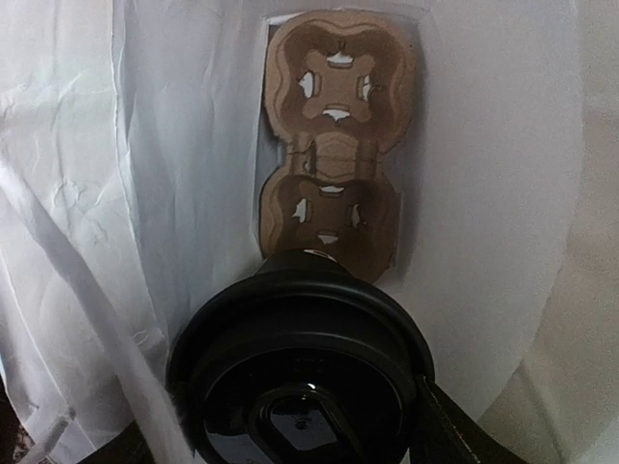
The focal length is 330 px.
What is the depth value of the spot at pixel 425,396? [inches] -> Somewhere near 3.1in.
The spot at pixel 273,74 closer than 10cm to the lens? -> no
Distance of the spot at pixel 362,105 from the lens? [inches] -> I'd estimate 8.6in.
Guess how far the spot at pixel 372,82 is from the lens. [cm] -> Roughly 21.2cm.
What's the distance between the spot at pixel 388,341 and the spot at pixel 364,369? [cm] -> approx 1.2cm
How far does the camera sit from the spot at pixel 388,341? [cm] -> About 8.7cm from the camera.
